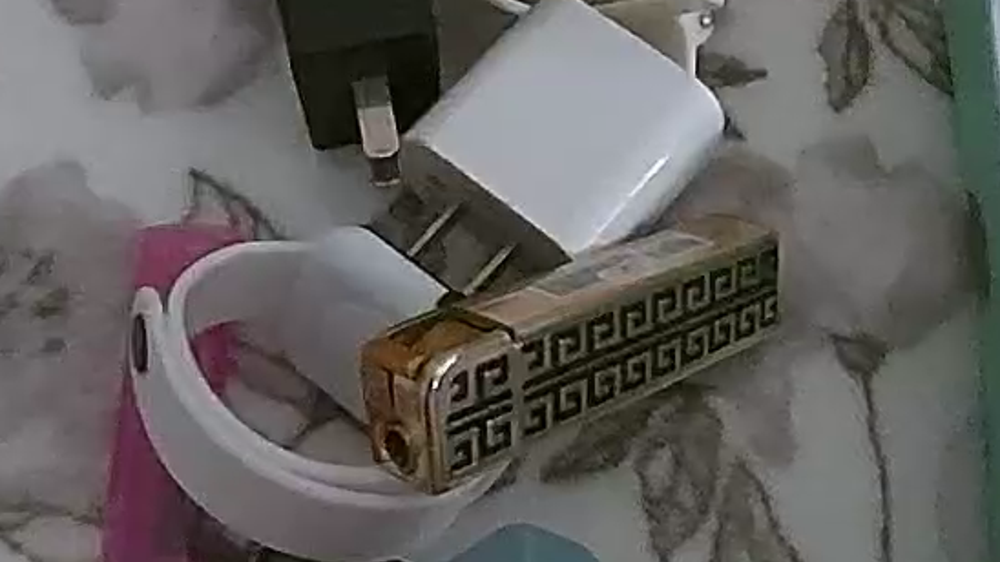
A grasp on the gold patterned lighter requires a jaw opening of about 2.3 cm.
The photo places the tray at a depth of 18.3 cm.
